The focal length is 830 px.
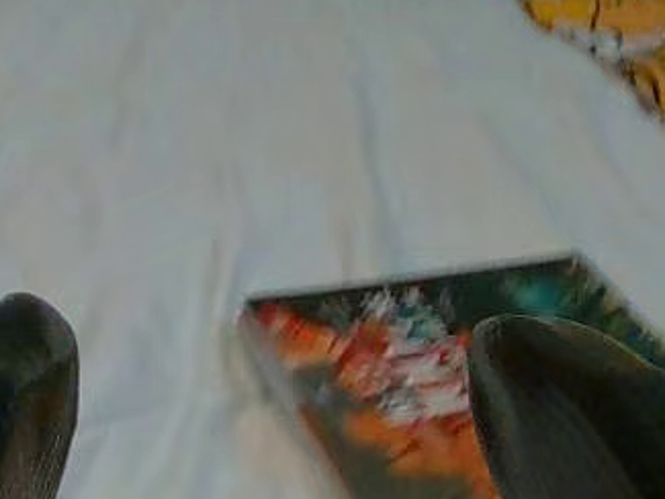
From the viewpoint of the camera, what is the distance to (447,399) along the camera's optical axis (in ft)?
1.236

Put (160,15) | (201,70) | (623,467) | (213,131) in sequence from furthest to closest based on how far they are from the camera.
1. (160,15)
2. (201,70)
3. (213,131)
4. (623,467)

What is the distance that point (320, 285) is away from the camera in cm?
45.0

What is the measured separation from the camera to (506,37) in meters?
0.910

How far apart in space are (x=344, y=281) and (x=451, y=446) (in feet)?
0.421

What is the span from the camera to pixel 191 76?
70.4 cm

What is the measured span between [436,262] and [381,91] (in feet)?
0.920

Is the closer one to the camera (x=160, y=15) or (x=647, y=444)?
(x=647, y=444)

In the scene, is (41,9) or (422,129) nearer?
(422,129)

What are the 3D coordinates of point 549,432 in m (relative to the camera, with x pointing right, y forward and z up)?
(0.021, 0.086, -0.018)

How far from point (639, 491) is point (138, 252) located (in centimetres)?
40.1

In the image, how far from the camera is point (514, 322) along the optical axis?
101 millimetres

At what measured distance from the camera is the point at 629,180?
62.8 cm

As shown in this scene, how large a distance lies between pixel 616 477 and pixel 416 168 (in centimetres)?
53.4

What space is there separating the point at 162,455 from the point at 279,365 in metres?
0.070

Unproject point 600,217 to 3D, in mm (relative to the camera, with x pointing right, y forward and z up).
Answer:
(169, 570, 20)

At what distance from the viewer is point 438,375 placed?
1.282ft

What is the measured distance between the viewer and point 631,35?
93.5 centimetres

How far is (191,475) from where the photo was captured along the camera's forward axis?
1.047 feet

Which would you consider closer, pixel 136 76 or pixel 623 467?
pixel 623 467

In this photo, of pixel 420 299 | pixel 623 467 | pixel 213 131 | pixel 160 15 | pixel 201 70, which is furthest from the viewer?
pixel 160 15

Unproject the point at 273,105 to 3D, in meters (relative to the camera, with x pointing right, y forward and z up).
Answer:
(-0.049, 0.666, 0.113)

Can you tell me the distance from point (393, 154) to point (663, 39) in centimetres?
45.7
